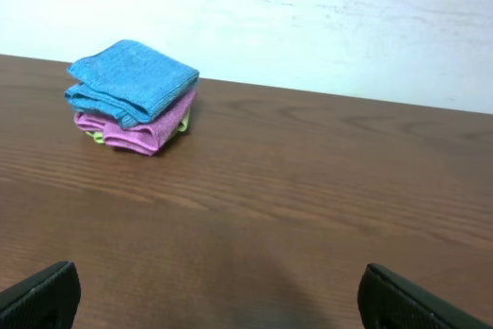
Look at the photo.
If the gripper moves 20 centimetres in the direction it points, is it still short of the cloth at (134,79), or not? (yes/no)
Yes
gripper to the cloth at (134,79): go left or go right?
Left
